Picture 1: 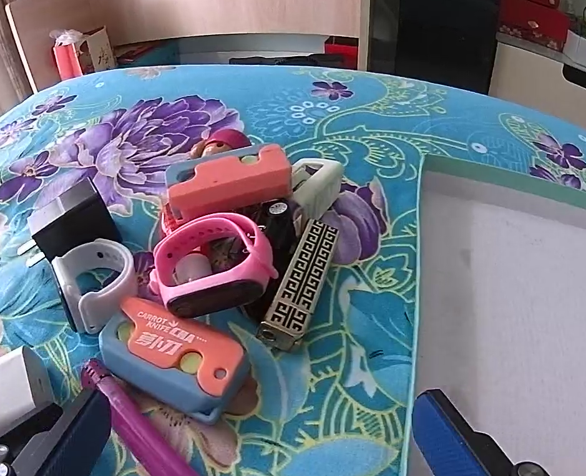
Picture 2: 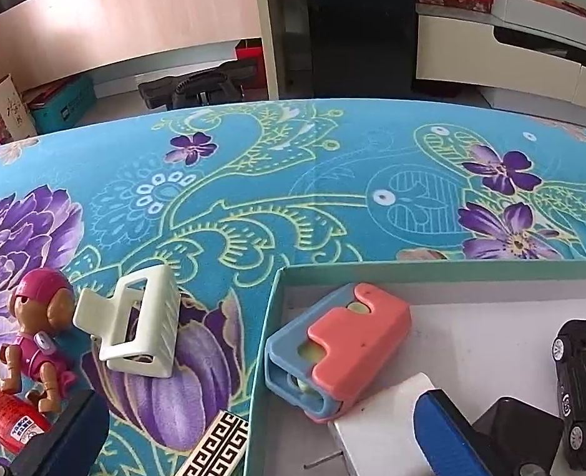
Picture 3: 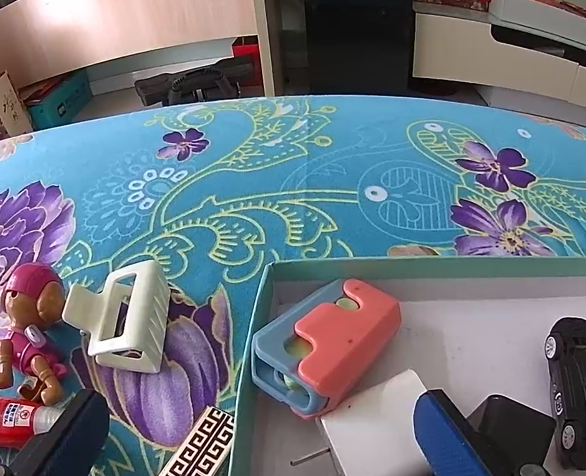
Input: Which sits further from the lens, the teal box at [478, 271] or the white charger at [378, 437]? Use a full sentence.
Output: Of the white charger at [378, 437] and the teal box at [478, 271], the more distant from the viewpoint is the teal box.
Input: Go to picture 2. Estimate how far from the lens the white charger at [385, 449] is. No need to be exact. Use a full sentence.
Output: From where the picture was taken, the white charger at [385, 449] is about 117 mm away.
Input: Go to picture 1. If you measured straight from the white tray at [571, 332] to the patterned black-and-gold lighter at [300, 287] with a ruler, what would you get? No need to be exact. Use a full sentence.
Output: Between the white tray at [571, 332] and the patterned black-and-gold lighter at [300, 287], the distance is 162 mm.
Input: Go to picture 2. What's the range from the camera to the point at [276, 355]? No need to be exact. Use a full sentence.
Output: The distance from the camera to the point at [276, 355] comes out to 132 mm.
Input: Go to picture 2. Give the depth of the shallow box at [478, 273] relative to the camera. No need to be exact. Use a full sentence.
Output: The photo places the shallow box at [478, 273] at a depth of 176 mm.
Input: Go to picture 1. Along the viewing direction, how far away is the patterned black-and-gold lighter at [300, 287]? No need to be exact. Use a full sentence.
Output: The distance from the camera to the patterned black-and-gold lighter at [300, 287] is 186 mm.
